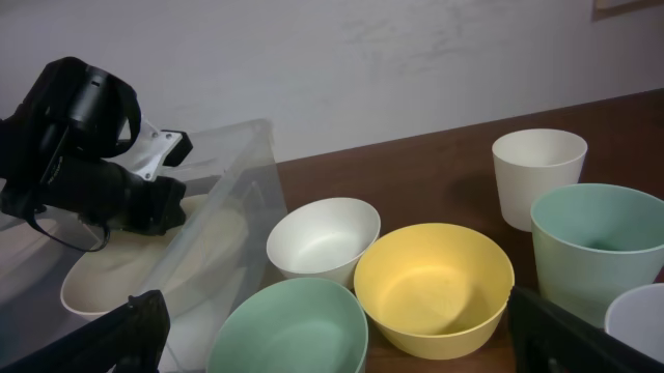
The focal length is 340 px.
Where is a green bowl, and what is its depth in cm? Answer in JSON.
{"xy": [294, 332], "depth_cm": 29.6}
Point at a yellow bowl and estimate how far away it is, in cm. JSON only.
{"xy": [434, 274], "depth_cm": 31.6}
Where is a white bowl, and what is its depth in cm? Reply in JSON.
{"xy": [322, 238], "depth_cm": 40.2}
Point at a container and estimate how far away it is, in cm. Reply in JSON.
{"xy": [598, 221], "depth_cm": 25.5}
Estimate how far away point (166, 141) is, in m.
0.391
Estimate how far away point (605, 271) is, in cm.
19.9
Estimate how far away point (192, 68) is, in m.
0.580
